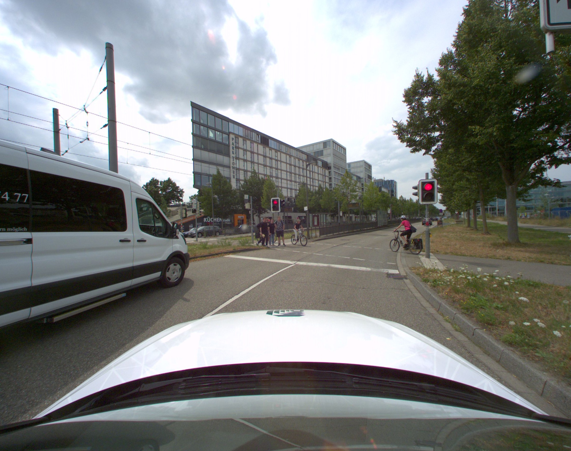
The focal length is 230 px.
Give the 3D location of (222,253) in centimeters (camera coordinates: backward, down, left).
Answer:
(-1040, 124, 288)

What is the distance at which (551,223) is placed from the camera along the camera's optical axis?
32137 mm

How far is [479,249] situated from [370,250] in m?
4.86

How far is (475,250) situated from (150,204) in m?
13.3

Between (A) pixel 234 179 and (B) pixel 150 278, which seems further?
(A) pixel 234 179

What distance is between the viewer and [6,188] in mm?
2367

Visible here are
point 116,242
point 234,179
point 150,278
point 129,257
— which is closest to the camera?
point 116,242

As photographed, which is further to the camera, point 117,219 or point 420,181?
point 420,181

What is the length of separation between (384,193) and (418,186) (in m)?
35.9

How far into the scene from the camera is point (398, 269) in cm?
729

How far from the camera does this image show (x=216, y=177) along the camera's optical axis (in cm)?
4046

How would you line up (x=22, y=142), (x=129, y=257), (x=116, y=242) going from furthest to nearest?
(x=129, y=257) → (x=116, y=242) → (x=22, y=142)

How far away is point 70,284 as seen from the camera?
2.99 m

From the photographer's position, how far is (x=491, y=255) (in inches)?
372

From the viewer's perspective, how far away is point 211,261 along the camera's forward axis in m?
8.66

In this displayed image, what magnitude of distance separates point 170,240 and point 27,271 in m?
2.72

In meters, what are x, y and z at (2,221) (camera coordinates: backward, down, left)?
(-2.38, -0.04, 3.01)

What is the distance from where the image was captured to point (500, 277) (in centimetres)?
555

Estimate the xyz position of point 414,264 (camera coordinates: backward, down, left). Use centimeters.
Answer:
(-797, 131, -445)

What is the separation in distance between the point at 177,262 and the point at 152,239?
0.97m

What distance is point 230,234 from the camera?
91.8 feet

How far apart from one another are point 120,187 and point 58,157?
98cm
